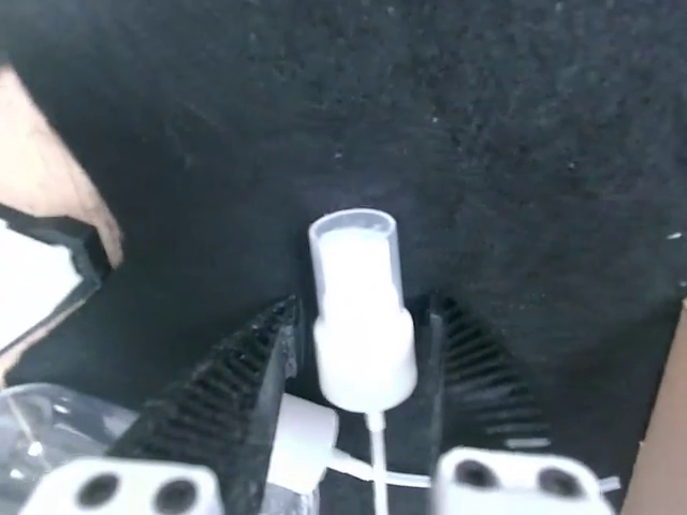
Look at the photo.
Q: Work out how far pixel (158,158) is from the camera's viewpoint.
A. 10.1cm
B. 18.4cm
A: A. 10.1cm
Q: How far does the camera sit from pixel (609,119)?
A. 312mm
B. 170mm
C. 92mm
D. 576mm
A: C. 92mm
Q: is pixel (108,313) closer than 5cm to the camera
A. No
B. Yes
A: A. No
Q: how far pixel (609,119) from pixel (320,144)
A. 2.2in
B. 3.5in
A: A. 2.2in
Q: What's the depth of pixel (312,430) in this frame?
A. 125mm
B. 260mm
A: A. 125mm
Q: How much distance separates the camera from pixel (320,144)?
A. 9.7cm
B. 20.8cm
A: A. 9.7cm
